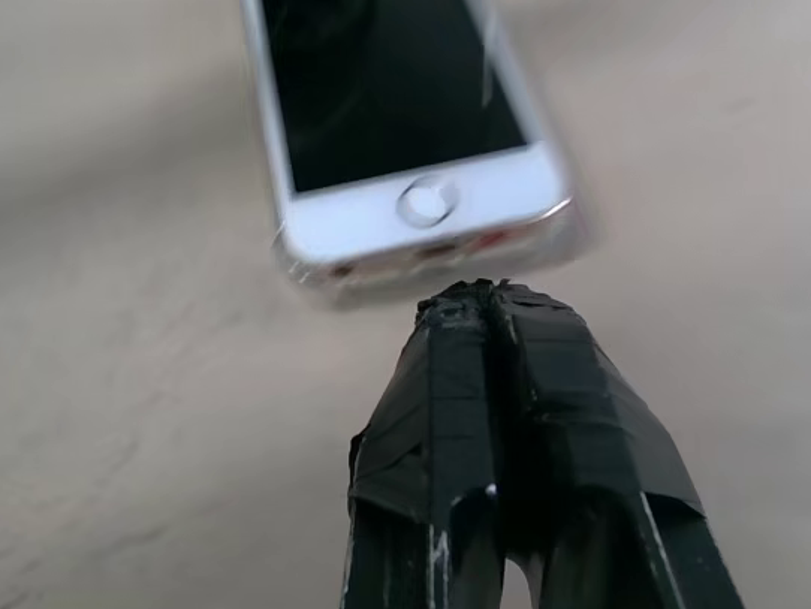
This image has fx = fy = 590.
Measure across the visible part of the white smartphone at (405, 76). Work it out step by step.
Real span ≈ 5.9 cm
Edge pixels: (257, 98), (514, 60)
Apparent span = √((514 − 257)² + (98 − 60)²) = 260 px
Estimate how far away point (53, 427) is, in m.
0.112
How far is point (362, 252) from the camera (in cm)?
11.5
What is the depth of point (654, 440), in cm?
6.3
